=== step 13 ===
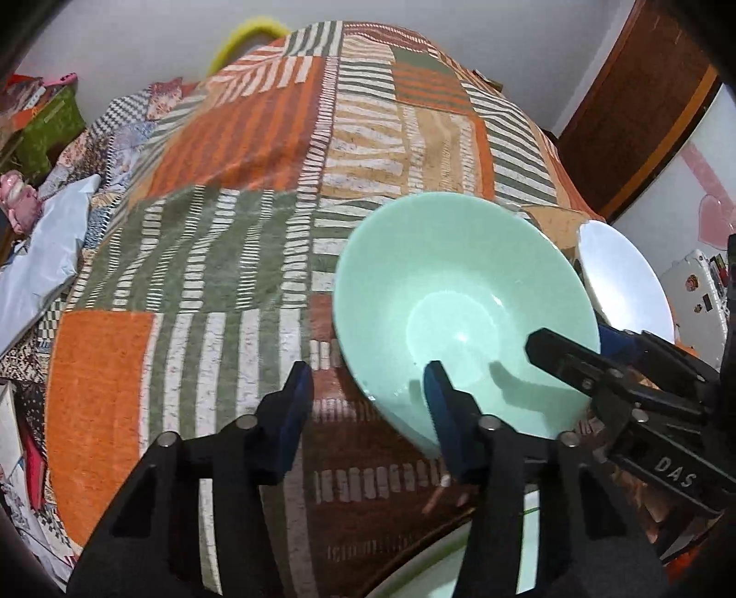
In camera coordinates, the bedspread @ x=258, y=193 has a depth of 0.21 m.
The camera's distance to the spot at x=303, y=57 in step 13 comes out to 0.30 m.
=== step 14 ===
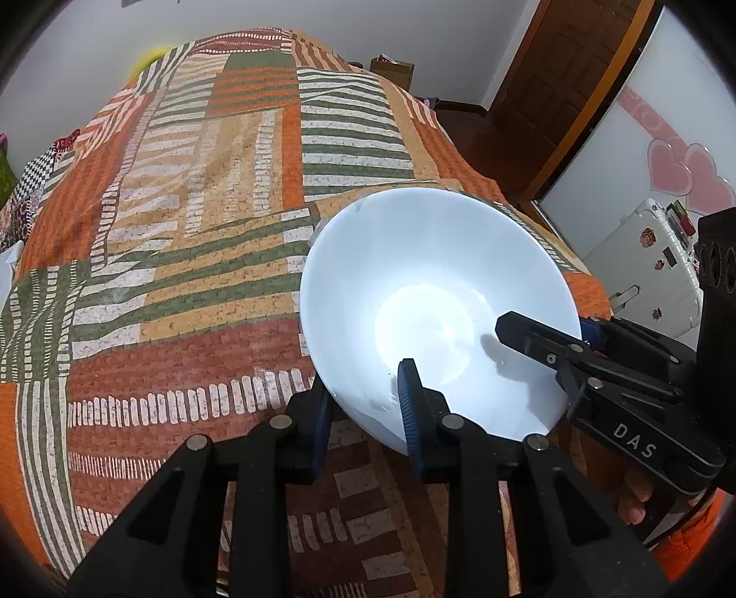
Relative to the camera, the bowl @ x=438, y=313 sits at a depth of 0.17 m.
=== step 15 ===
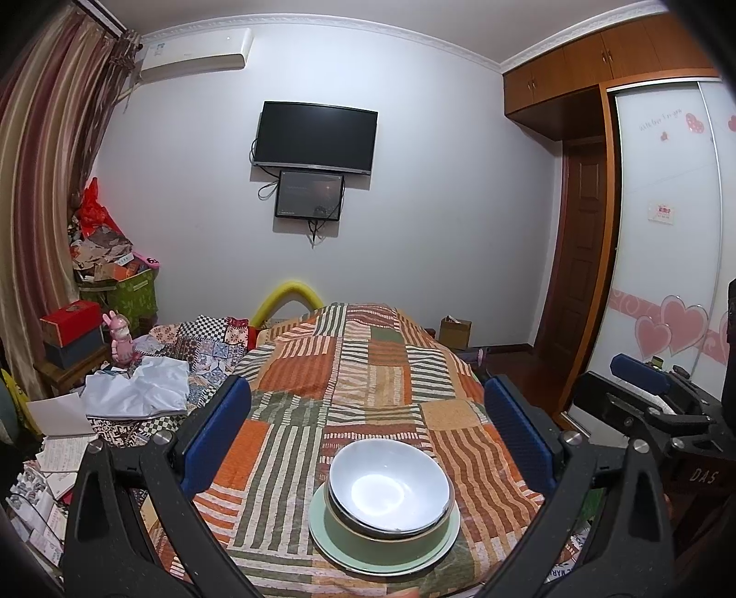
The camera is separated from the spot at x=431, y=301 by 2.03 m.
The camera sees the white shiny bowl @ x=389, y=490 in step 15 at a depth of 0.31 m.
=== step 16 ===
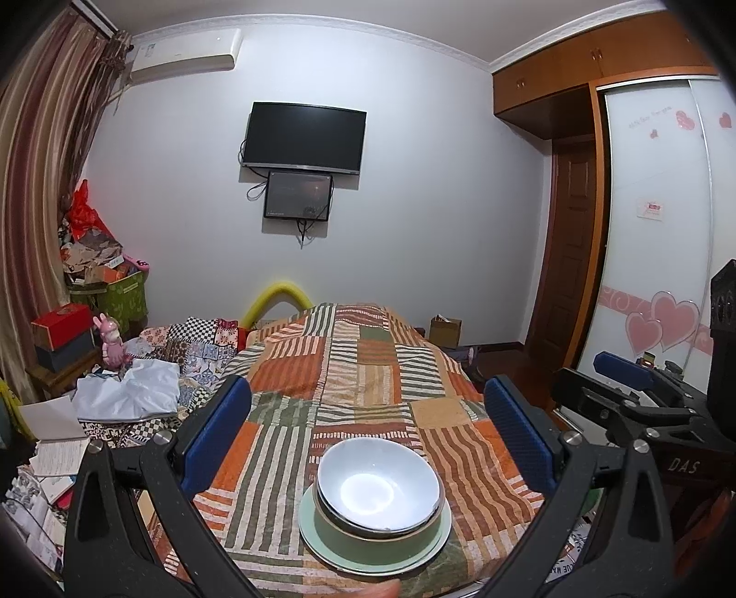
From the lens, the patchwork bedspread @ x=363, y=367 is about 0.76 m away.
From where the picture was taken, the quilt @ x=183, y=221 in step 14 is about 0.20 m away.
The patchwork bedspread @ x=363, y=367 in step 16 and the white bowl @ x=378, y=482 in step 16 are 0.44 m apart.
